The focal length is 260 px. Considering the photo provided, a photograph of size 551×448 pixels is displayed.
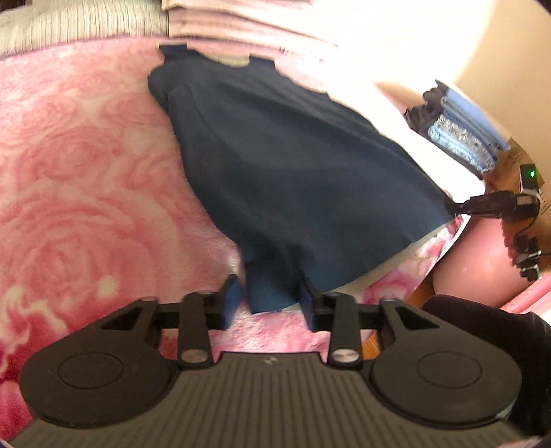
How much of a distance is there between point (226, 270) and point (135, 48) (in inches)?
24.13

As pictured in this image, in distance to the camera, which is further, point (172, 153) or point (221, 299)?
point (172, 153)

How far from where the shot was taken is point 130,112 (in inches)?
10.09

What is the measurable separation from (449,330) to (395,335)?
0.019 meters

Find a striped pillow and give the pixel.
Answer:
(86, 24)

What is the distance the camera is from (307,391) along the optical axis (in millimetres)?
49

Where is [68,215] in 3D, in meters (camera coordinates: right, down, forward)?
(-0.144, -0.009, 0.139)

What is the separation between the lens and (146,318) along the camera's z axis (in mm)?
75

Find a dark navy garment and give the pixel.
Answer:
[293,165]

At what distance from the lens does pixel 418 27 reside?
774 millimetres

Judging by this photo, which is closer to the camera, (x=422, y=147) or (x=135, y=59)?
(x=135, y=59)

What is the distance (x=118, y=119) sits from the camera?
0.238 metres

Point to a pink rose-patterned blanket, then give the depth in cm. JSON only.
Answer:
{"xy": [86, 179], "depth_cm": 16.5}

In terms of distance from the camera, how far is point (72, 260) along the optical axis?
12.2 centimetres

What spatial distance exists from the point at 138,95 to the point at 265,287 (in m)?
0.321

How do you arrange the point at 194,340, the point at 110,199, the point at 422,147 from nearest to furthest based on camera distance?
the point at 194,340
the point at 110,199
the point at 422,147

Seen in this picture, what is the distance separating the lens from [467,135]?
0.630 meters

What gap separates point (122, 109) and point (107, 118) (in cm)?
3.1

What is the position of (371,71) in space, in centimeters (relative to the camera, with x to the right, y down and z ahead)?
(48.9, -78.2, 105.2)

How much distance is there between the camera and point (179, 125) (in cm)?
23.8
